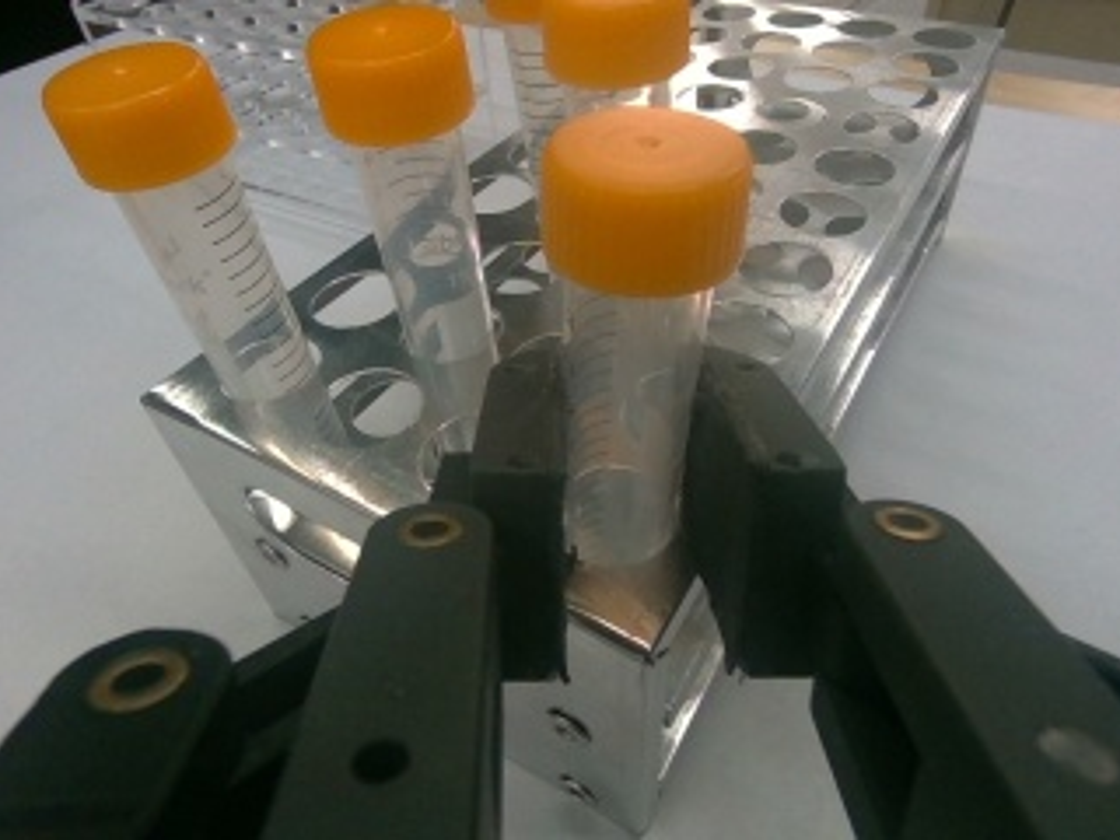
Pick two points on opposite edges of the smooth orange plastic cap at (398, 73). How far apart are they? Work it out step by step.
Actual size: about 2.0 cm
Edges: (320, 93), (466, 56)
Size in the image = sqrt((466 - 320)^2 + (93 - 56)^2) = 151 px
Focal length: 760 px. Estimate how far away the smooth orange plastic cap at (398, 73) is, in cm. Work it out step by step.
Depth = focal length * actual size / size in the image = 760 * 2.0 / 151 = 10.1 cm
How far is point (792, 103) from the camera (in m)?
0.205
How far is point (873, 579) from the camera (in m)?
0.067
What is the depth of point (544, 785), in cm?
15.5
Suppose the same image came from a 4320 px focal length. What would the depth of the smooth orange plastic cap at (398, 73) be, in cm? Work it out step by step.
Depth = focal length * actual size / size in the image = 4320 * 2.0 / 151 = 57.2 cm
